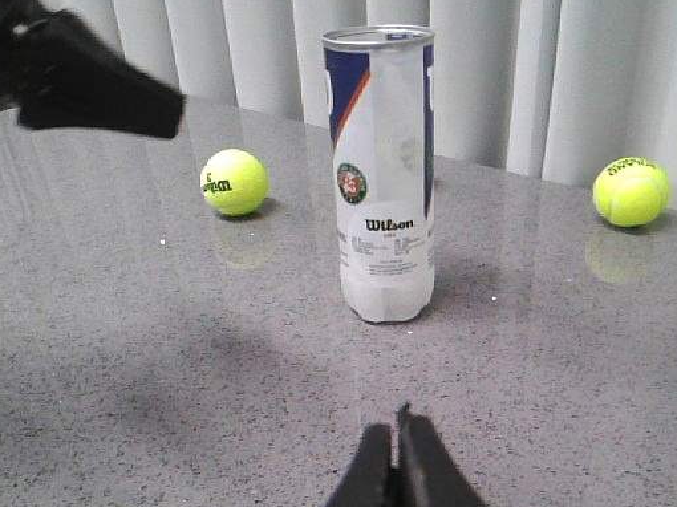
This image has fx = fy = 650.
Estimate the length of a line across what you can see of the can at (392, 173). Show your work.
Real span ~ 6.9 cm
Opposite edges: (333, 174), (432, 173)
Span in pixels = sqrt((432 - 333)**2 + (174 - 173)**2) = 99 px
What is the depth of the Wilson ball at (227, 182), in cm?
65.0
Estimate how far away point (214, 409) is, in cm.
43.2
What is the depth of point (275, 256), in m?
0.611
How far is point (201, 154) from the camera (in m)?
0.860
